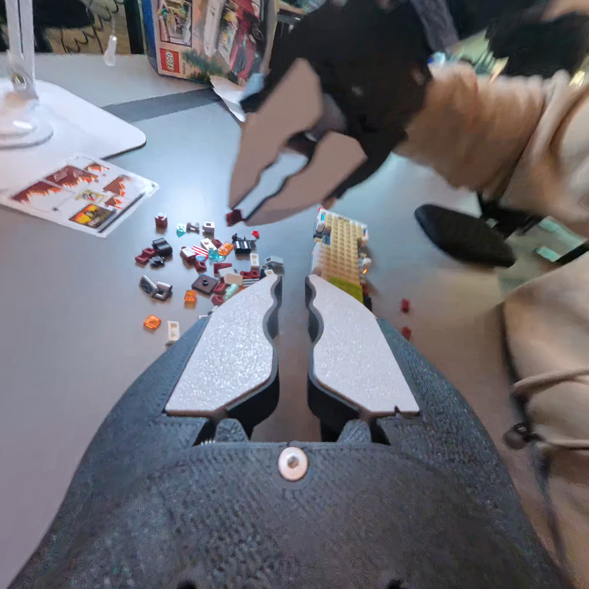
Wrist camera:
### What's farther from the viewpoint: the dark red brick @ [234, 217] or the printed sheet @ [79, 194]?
printed sheet

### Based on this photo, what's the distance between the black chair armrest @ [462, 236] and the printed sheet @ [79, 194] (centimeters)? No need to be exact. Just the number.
49

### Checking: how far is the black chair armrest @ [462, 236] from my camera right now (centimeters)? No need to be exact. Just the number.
39

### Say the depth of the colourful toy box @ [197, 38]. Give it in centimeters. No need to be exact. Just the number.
44

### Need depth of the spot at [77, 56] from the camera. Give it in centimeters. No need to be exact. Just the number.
40

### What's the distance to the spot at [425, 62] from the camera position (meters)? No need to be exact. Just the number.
0.15

